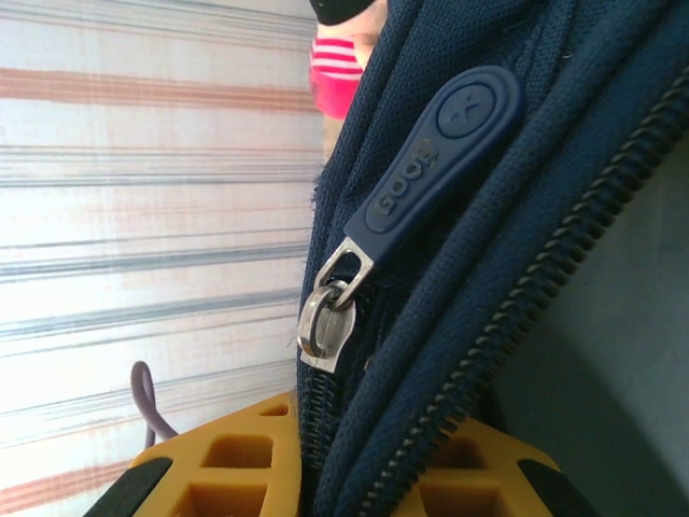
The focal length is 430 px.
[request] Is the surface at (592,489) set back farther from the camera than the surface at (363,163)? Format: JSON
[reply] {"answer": true}
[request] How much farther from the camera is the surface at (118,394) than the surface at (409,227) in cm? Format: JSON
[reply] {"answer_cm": 52.7}
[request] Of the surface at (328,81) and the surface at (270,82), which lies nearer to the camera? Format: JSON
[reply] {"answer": "surface at (328,81)"}
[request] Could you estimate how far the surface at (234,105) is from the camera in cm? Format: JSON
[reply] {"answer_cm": 60.3}
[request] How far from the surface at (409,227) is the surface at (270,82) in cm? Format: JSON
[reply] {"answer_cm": 62.1}
